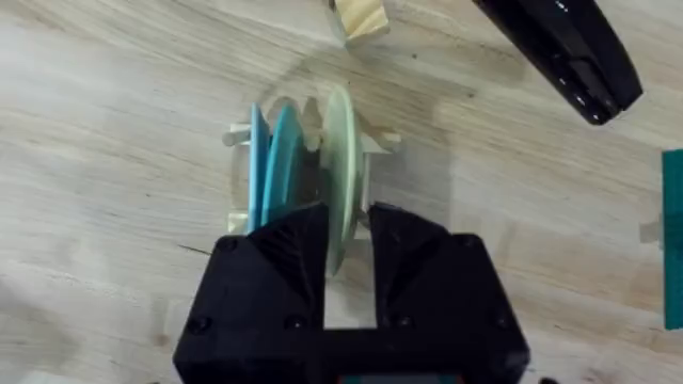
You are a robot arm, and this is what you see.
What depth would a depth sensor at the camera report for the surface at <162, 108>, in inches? 11.6
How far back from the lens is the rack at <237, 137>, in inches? 11.4
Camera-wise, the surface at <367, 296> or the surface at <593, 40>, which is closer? surface at <593, 40>
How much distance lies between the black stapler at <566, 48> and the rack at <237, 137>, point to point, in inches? 9.5
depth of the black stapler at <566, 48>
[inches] 10.7
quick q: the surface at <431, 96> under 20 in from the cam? Yes
